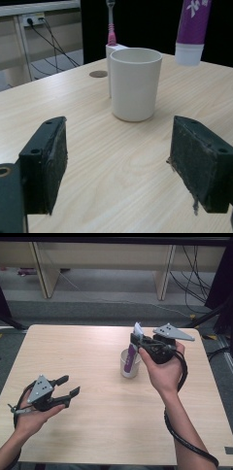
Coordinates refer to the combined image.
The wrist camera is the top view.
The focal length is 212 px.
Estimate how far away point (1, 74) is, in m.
2.294
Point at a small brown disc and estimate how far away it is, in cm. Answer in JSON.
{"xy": [98, 74], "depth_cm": 51.2}
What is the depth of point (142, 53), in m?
0.333
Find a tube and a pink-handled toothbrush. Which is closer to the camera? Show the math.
Tube: pixel (192, 29), depth ≈ 21.5 cm
Pink-handled toothbrush: pixel (111, 26), depth ≈ 35.1 cm
Compare the depths: 21.5 < 35.1
Closer: tube
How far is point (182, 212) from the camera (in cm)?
19.9
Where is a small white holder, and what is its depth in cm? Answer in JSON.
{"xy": [116, 47], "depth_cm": 34.8}
